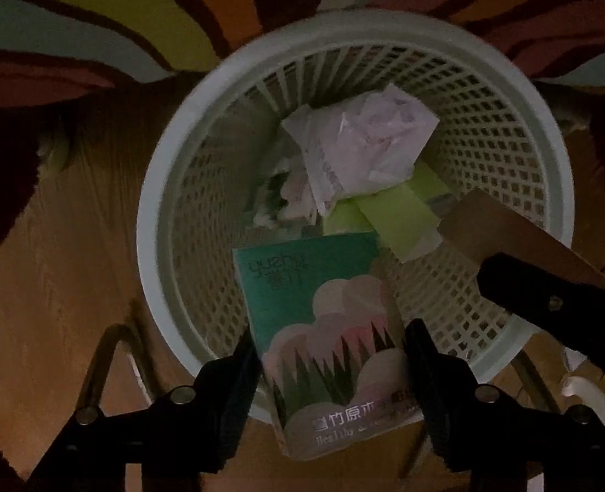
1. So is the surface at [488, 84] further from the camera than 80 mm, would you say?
yes
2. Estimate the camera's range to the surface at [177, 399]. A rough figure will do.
~8 cm
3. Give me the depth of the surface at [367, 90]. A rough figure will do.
~22 cm
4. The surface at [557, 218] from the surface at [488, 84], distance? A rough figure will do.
~9 cm
